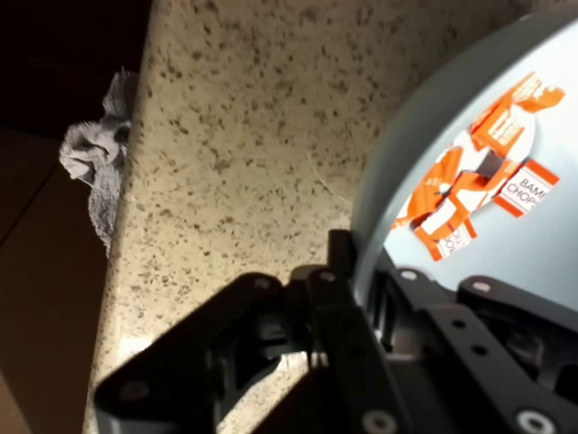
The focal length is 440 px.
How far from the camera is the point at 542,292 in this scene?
219 millimetres

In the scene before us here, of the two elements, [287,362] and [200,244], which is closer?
[200,244]

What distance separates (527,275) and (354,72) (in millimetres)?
130

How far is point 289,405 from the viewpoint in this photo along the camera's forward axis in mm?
85

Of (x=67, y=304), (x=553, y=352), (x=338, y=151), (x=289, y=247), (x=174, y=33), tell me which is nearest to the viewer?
(x=553, y=352)

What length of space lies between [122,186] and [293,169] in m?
0.091

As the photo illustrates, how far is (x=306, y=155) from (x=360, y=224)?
0.306 feet

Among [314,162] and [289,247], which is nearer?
[314,162]

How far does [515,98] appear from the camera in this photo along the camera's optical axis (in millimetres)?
189

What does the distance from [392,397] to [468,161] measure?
0.156 meters

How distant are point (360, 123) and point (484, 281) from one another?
0.385 ft

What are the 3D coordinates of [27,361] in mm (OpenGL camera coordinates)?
(-295, -163, -487)

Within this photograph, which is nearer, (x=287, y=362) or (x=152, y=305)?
(x=152, y=305)

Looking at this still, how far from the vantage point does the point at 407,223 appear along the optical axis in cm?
21.2

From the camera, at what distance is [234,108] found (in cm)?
21.1

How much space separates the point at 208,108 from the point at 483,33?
0.438ft

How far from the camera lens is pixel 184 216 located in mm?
238

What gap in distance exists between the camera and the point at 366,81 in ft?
0.700

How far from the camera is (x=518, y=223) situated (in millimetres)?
219

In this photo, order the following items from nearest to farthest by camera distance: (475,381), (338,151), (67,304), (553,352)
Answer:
(475,381) → (553,352) → (338,151) → (67,304)

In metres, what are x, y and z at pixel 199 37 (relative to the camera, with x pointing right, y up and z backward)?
(-0.039, 0.079, -0.192)

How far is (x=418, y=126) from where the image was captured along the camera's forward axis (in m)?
0.129

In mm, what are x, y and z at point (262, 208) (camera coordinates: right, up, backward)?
(-15, 5, -242)
